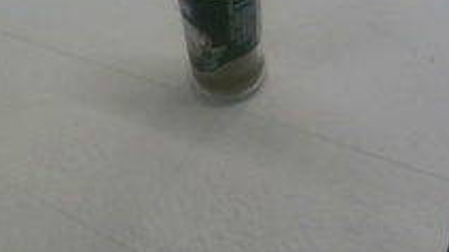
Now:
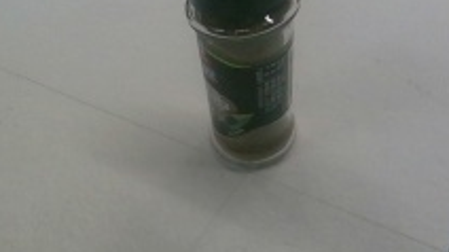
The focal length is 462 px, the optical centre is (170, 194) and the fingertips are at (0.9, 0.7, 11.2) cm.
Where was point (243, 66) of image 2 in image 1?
out of view
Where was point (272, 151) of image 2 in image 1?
[245, 86]
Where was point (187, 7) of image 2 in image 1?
out of view
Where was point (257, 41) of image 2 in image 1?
out of view
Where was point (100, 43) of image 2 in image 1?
[82, 0]
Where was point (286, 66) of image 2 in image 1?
[255, 0]
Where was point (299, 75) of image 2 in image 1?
[268, 16]
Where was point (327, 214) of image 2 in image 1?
[296, 139]
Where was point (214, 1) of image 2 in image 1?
out of view
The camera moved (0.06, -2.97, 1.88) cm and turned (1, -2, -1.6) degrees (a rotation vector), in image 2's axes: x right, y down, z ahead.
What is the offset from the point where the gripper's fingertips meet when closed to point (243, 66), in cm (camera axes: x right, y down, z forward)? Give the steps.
Match in image 1: out of view, so can't triangulate
Estimated depth: about 17.3 cm
Right of the camera = (x - centre x) * depth / focal length = (243 - 170) * 17.3 / 462 = 2.7 cm
Down from the camera = (y - centre y) * depth / focal length = (66 - 194) * 17.3 / 462 = -4.8 cm
Offset = (right, down, depth) - fingertips = (2.7, -4.8, 17.3) - (0.9, 0.7, 11.2) = (1.8, -5.5, 6.1) cm
Between the fingers? no
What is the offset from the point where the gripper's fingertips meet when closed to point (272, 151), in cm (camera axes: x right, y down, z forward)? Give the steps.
Match in image 1: (245, 86)
Lens distortion: small
With the camera's turn undone = (245, 86) rotated by (-1, 2, 1.6) degrees = (264, 96)
Parallax in y = 96 - 151 = -55 px
Pixels from centre = 96 - 194 = -98 px
Depth = (focal length * move down - pixels from centre * move ahead) / parallax = (462 * (-2.97) - (-98) * 1.88) / (-55) = (-1372.14 - (-184.24)) / (-55) = -1187.9 / (-55) = 21.6 cm
Right of the camera = (x - centre x) * depth / focal length = (272 - 170) * 21.6 / 462 = 4.8 cm
Down from the camera = (y - centre y) * depth / focal length = (151 - 194) * 21.6 / 462 = -2.0 cm
Offset = (right, down, depth) - fingertips = (4.8, -2.0, 21.6) - (0.9, 0.7, 11.2) = (3.9, -2.7, 10.4) cm
Between the fingers? no
